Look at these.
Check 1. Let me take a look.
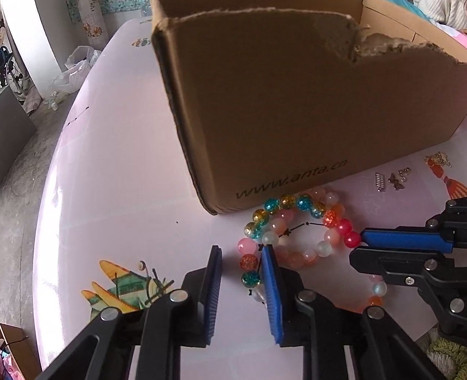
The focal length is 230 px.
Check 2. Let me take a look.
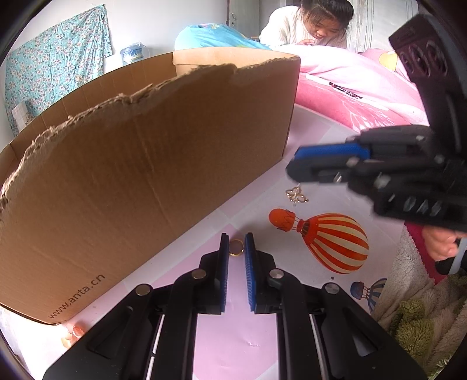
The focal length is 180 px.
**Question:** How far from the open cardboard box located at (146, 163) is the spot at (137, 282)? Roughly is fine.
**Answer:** 9 cm

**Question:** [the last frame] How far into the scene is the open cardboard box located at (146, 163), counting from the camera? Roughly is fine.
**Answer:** 8 cm

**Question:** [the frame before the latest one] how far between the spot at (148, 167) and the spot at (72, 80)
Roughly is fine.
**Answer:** 156 cm

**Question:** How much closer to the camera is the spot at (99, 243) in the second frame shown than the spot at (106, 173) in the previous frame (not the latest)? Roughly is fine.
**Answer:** 9 cm

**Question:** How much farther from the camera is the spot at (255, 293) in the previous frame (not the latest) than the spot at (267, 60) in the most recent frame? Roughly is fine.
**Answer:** 3 cm

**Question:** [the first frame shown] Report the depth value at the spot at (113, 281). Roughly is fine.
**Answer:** 12 cm

